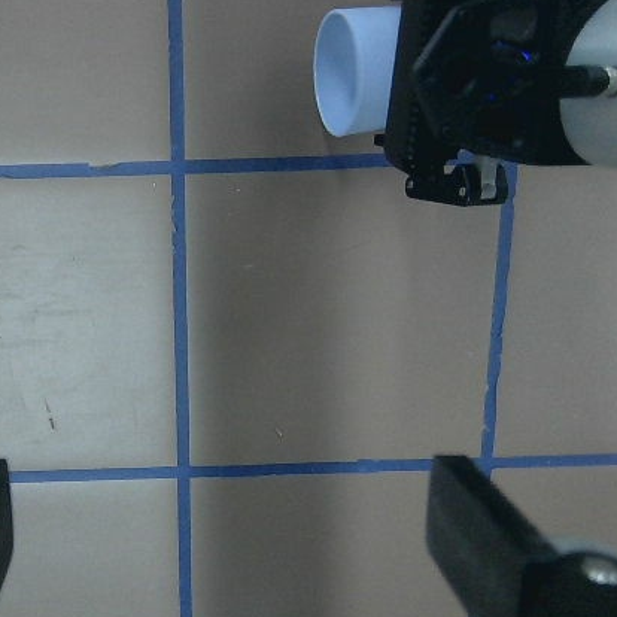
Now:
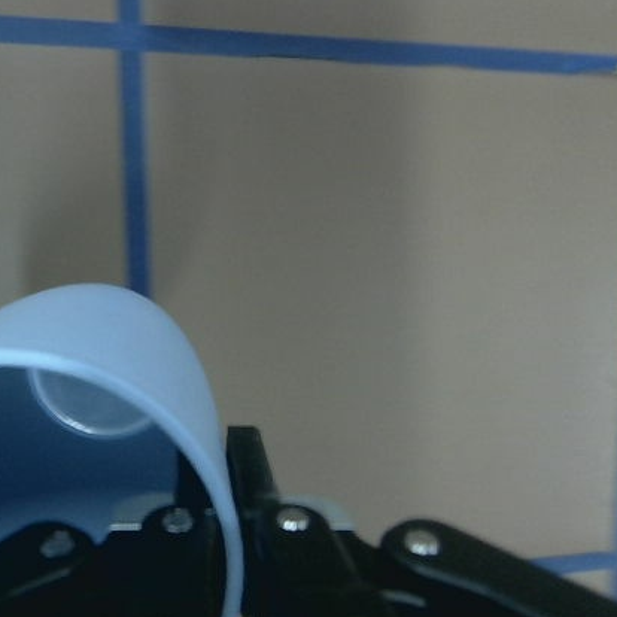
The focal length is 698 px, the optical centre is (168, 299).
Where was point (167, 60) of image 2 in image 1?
out of view
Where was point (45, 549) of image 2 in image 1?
on the gripper
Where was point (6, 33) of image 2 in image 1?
out of view
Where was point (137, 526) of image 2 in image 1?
on the gripper
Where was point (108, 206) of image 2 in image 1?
out of view
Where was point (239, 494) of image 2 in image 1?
on the gripper
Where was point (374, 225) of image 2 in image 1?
out of view
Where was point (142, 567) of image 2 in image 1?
on the gripper
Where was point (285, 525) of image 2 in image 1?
on the gripper
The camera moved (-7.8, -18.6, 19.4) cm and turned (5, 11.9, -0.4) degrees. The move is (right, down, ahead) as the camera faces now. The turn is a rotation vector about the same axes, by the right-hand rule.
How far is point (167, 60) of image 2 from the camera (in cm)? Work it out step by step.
In image 1: out of view, so can't triangulate
Estimated depth: about 26.8 cm
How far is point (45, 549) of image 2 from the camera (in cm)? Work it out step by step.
In image 1: it moves with the camera, so can't triangulate
Estimated depth: about 10.5 cm
